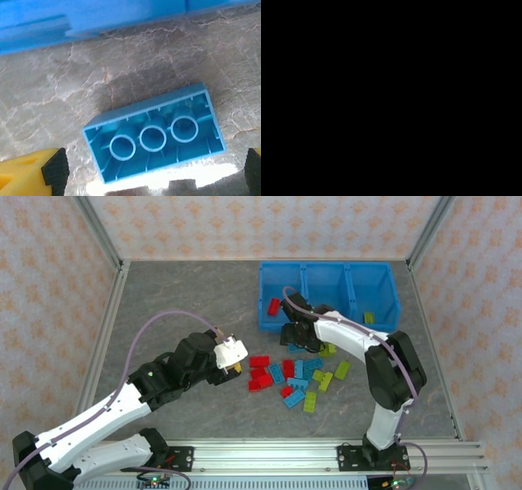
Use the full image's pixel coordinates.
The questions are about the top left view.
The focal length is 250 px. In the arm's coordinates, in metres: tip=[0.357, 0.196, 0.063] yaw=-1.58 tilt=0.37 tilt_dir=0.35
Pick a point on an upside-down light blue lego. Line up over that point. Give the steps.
Upside-down light blue lego: at (156, 135)
Going straight down, the gripper lands at: (163, 132)
Gap right in the picture ≈ -0.005 m
Gap up in the picture ≈ -0.004 m
Picture right, in the arm's axes = (cos(yaw), sin(yaw)) = (cos(-1.58), sin(-1.58)) = (-0.009, -1.000)
Picture up, in the arm's axes = (-sin(yaw), cos(yaw)) = (1.000, -0.009)
Move = gap right * picture right + gap up * picture up = -0.005 * (-0.009, -1.000) + (-0.004) * (1.000, -0.009) = (-0.004, 0.005) m
Goal = tip + move = (0.357, 0.196) + (-0.004, 0.005) = (0.353, 0.201) m
Distance to move = sqrt((-0.004)^2 + 0.005^2) = 0.006 m
Lined up before moving (within 0.02 m)? 0.006 < 0.02, so yes
